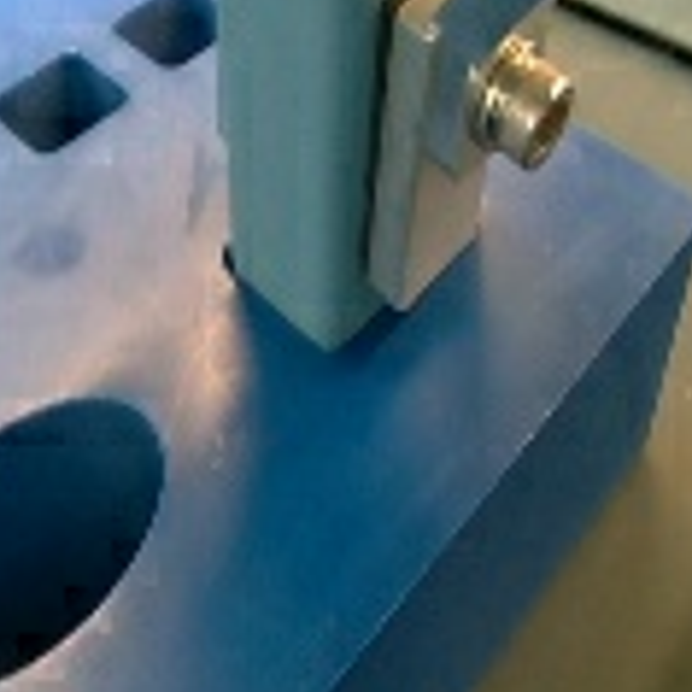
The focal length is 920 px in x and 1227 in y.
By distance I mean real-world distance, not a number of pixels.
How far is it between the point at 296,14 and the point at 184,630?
0.063m

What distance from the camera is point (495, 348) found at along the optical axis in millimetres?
153

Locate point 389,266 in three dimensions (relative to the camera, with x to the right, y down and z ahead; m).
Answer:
(0.007, -0.009, 0.143)

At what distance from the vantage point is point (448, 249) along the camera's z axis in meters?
0.155

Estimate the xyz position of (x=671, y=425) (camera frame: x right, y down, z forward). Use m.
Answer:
(0.072, 0.013, 0.208)

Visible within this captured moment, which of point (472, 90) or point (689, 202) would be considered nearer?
point (472, 90)

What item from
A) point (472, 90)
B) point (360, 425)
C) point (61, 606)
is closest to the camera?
point (472, 90)

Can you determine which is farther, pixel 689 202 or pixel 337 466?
pixel 689 202

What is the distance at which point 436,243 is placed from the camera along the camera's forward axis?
14.8 cm

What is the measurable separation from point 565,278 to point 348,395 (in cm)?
4.3

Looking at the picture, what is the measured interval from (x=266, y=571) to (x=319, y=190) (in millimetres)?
42

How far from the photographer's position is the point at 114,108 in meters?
0.198

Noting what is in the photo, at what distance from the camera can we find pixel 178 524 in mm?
132

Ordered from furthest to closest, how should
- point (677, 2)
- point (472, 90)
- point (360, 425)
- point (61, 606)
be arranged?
1. point (677, 2)
2. point (61, 606)
3. point (360, 425)
4. point (472, 90)

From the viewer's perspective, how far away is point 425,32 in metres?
0.118

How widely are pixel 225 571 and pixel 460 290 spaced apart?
57 mm

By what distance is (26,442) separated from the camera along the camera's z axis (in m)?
0.145

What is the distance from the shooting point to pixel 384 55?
0.406ft

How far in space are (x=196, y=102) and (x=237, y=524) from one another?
84mm

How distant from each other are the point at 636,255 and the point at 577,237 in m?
0.010

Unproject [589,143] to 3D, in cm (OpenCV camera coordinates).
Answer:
(4.7, -2.9, 18.0)

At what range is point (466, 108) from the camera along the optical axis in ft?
0.406
